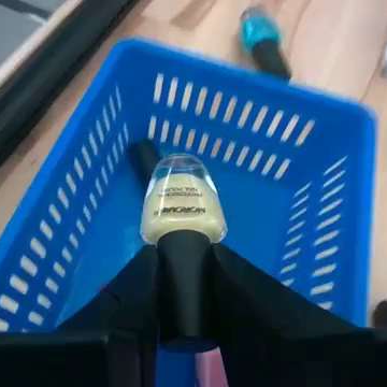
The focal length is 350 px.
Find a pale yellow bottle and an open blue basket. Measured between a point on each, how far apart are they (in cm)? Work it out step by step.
Pale yellow bottle: pixel (179, 204), depth ≈ 10.7 cm
Open blue basket: pixel (324, 227), depth ≈ 13.9 cm
Difference in the image plane ≈ 6.2 cm
Depth difference = 13.9 - 10.7 = 3.2 cm
Distance = √(difference in the image plane² + depth difference²) = √(6.2² + 3.2²) = 7.0 cm
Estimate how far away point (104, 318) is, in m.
0.06
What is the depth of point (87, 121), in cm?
13.6
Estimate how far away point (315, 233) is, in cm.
14.4
